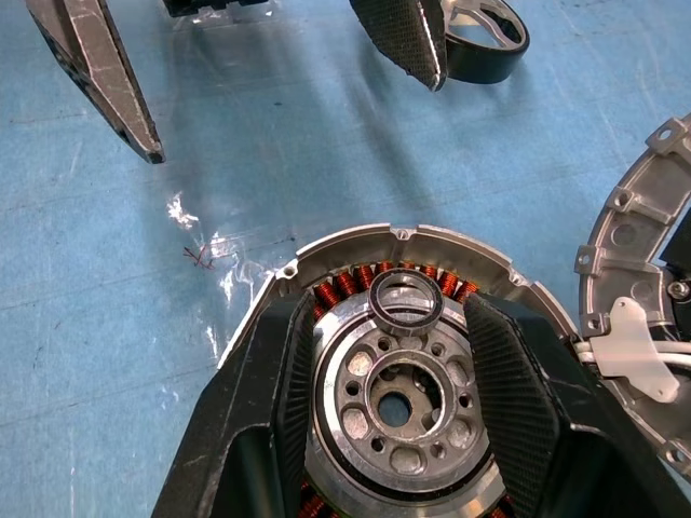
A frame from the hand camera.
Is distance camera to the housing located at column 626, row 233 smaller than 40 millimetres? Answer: no
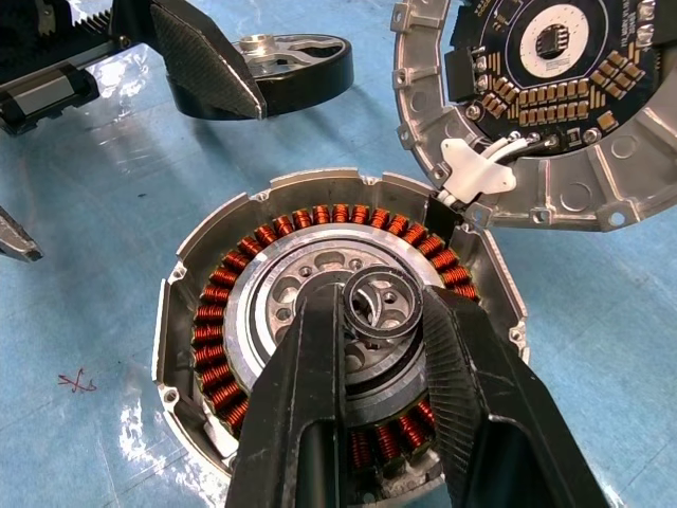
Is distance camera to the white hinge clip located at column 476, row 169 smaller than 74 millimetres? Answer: no
